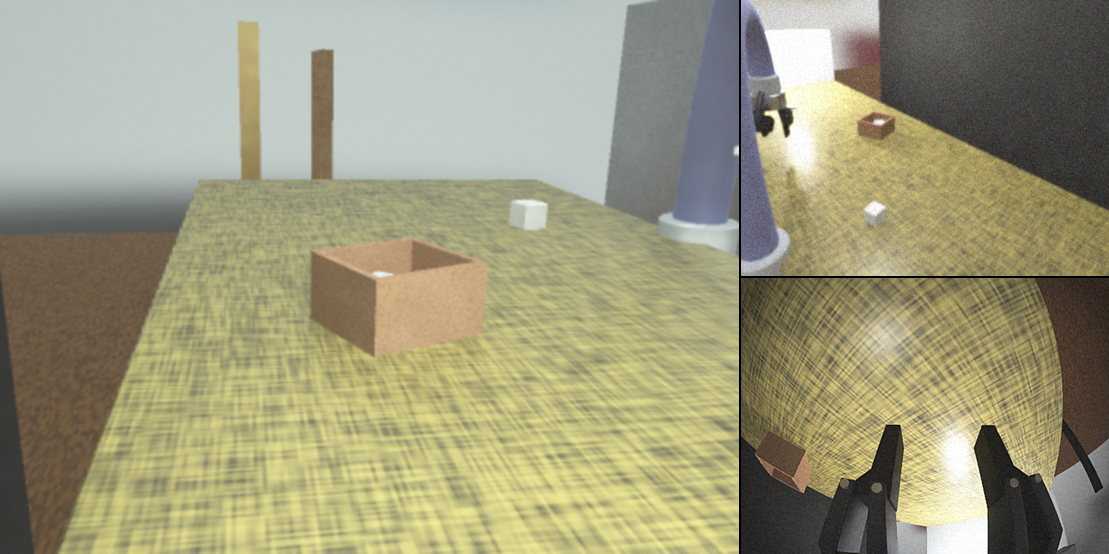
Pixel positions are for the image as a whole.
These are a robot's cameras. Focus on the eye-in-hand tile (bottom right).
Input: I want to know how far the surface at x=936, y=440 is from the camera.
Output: 6.7in
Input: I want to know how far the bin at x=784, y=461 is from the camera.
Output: 6.3in
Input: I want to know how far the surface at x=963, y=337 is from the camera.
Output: 3.8in
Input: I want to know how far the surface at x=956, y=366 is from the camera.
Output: 4.4in
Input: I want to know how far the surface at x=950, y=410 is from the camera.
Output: 5.6in
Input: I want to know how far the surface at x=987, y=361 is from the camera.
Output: 4.3in
